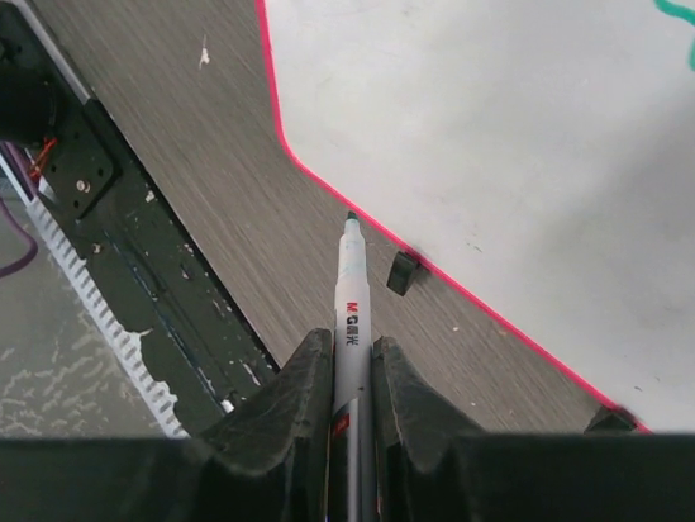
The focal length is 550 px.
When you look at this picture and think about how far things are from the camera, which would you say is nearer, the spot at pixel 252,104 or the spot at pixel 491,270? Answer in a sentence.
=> Checking the spot at pixel 252,104 against the spot at pixel 491,270, the one with less depth is the spot at pixel 491,270.
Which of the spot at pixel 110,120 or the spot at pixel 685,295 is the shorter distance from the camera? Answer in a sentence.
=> Comparing the spot at pixel 110,120 with the spot at pixel 685,295, the nearer to the camera is the spot at pixel 685,295.
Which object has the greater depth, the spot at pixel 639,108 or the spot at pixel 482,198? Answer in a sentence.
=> Looking at the spot at pixel 639,108 and the spot at pixel 482,198, the one further back is the spot at pixel 482,198.
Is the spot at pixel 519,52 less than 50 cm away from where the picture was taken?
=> yes
